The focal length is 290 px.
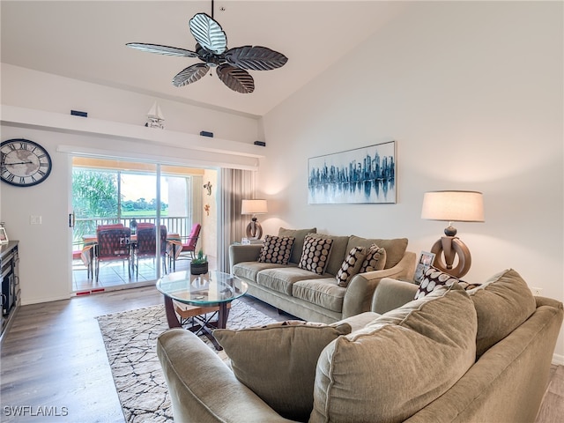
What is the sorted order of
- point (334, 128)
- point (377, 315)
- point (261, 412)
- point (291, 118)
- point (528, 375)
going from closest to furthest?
point (261, 412), point (528, 375), point (377, 315), point (334, 128), point (291, 118)

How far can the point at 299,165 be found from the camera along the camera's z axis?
4773 mm

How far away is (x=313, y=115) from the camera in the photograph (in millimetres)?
4492

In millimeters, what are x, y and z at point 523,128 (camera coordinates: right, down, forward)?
(2081, -716, 2508)

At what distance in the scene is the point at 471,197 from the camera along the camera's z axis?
8.06ft

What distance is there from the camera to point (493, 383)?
839mm

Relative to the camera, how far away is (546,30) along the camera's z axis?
7.78 ft

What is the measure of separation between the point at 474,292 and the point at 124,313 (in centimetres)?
348

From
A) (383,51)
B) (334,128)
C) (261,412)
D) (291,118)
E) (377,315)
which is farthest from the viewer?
(291,118)

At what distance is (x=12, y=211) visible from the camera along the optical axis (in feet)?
11.8

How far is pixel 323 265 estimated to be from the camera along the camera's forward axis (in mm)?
3484

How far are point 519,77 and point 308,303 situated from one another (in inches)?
110

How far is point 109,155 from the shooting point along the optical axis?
13.7 feet

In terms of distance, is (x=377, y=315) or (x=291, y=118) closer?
(x=377, y=315)

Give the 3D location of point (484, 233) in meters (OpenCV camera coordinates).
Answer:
(1.93, 0.21, 2.79)

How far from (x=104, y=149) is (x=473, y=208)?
4.51 meters

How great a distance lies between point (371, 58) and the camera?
12.0 ft

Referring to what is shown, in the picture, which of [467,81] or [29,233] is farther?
[29,233]

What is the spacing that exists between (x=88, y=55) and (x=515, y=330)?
458 cm

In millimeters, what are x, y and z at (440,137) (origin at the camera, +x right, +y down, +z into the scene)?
(1657, -780, 3055)

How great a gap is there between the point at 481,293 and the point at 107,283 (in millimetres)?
4730

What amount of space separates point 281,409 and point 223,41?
229cm

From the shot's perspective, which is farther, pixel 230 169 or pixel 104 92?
pixel 230 169
